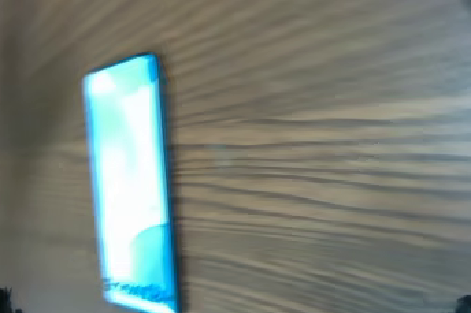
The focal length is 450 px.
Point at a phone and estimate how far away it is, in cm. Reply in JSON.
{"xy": [125, 105], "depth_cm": 27.6}
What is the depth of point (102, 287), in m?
0.321
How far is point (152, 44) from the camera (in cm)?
26.8
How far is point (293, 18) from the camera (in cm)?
20.0
